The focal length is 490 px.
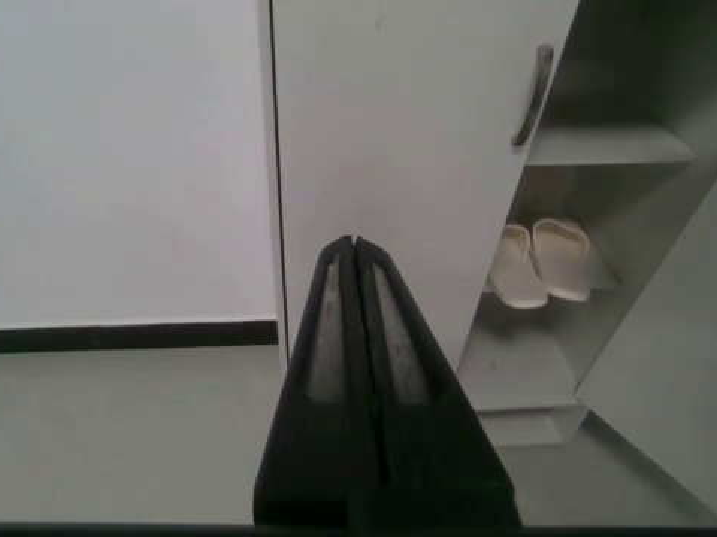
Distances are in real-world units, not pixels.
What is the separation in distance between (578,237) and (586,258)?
0.109 feet

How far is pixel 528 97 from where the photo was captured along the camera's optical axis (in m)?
0.455

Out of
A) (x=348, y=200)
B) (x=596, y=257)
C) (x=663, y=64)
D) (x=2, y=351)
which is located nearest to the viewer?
(x=348, y=200)

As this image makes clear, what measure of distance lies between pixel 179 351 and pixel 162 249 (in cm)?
26.0

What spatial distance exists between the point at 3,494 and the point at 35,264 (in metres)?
0.396

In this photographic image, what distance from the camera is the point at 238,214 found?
82.0 centimetres

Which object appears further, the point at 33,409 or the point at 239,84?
the point at 33,409

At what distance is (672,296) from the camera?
2.154 ft

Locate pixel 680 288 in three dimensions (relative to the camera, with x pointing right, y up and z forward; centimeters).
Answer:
(39.7, -2.5, 64.6)

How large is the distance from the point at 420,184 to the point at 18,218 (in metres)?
0.677

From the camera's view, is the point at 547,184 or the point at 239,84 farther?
the point at 547,184

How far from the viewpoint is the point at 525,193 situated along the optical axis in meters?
0.857

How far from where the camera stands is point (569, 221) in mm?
783

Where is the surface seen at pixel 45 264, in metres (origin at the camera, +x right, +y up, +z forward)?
(-0.562, 0.007, 0.835)

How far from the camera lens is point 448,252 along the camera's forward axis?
1.870ft

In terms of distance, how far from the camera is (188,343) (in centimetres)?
100.2

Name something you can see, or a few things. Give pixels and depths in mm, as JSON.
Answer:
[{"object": "cream slippers", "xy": [566, 255], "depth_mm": 763}]

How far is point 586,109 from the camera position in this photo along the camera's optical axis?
693mm
